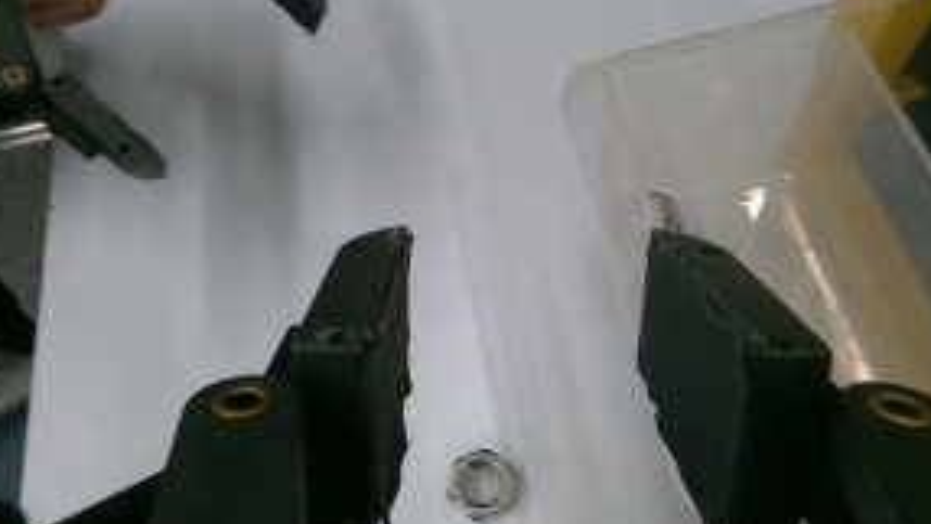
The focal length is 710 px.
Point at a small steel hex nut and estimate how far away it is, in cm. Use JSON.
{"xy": [486, 483], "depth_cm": 24.3}
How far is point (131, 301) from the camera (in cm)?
29.6
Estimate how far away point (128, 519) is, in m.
0.065
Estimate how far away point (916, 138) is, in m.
0.173
